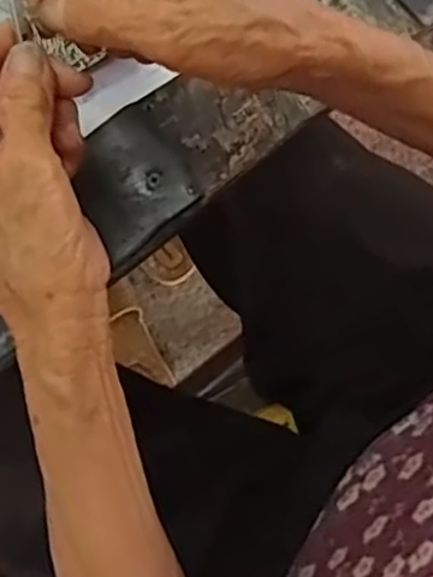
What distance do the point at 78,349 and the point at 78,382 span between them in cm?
1.2

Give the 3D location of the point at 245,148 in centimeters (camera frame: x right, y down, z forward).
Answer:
(1.4, -6.8, 35.8)

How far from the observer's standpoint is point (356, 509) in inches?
14.46

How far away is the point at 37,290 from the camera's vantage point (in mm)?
249

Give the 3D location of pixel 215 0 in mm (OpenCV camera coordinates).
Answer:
(0, -97, 240)

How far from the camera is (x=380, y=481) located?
0.368 metres

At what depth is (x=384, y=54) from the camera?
26.6cm

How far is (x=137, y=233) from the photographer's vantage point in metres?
0.337

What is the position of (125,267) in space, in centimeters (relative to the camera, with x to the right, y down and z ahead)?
(-4.2, -1.1, 33.8)

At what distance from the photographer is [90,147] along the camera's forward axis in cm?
33.8

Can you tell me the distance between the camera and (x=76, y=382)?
10.38 inches

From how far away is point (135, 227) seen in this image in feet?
1.108

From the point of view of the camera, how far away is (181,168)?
1.130 feet

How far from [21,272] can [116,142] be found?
0.113m

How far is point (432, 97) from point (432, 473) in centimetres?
16.0
